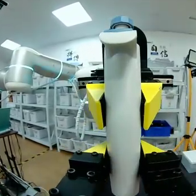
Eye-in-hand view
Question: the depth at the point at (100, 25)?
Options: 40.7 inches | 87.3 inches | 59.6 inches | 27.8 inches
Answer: 87.3 inches

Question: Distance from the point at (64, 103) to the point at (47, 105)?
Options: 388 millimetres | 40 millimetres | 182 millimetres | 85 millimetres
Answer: 388 millimetres

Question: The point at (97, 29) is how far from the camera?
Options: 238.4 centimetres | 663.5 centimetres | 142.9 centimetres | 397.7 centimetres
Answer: 238.4 centimetres

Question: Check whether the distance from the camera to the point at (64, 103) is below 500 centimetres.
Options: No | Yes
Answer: Yes

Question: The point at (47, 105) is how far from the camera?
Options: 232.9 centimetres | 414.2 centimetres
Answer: 232.9 centimetres

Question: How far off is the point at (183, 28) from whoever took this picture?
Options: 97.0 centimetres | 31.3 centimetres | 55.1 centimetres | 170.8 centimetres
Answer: 170.8 centimetres

